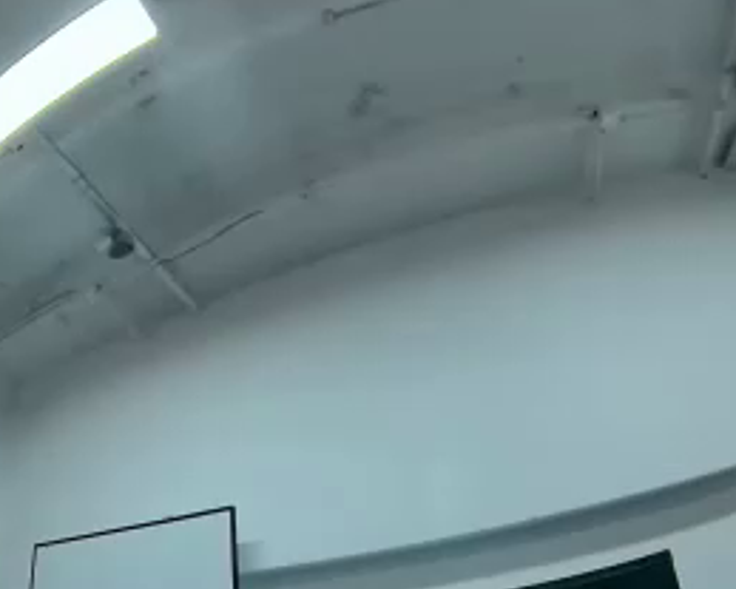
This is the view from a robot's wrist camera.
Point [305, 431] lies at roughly 5.6 feet from the camera.
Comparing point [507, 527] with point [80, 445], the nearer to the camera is point [507, 527].
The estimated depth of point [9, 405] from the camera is 7.9 feet.
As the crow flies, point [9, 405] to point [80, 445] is 3.4 feet.
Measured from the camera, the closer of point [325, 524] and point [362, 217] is point [325, 524].
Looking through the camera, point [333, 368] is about 6.2 feet away.
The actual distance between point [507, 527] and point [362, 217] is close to 5.3 feet.
